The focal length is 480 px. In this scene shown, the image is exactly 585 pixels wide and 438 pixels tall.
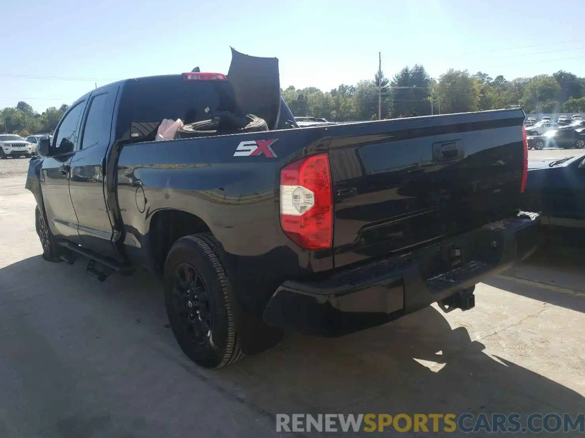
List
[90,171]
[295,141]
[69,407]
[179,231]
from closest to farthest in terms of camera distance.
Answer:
[295,141], [69,407], [179,231], [90,171]

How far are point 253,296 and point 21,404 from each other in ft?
5.63

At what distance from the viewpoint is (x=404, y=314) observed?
264 cm

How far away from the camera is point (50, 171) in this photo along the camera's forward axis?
18.1 ft

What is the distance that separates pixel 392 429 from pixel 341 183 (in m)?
1.38

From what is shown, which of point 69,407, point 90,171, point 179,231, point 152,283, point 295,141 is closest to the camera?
point 295,141

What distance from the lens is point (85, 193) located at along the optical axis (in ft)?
15.1

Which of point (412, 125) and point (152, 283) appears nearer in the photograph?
point (412, 125)

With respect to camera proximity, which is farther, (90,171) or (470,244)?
(90,171)

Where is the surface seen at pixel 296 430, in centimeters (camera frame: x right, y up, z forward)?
(2, -118, 270)

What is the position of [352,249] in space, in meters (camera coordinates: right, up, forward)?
(0.32, -0.17, 2.59)

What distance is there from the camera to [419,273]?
267 centimetres

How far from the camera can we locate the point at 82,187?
4.65 meters

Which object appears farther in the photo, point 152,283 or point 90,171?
point 152,283

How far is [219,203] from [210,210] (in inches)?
4.2

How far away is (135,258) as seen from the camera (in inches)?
162

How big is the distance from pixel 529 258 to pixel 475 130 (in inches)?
131

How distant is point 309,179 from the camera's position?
2.42m

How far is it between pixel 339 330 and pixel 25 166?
2757 centimetres

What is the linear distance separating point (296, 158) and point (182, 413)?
1696mm

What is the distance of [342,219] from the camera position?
250 centimetres

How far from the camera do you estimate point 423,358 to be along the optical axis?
344cm

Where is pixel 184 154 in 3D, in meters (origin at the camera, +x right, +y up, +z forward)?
(-0.71, 0.43, 3.16)
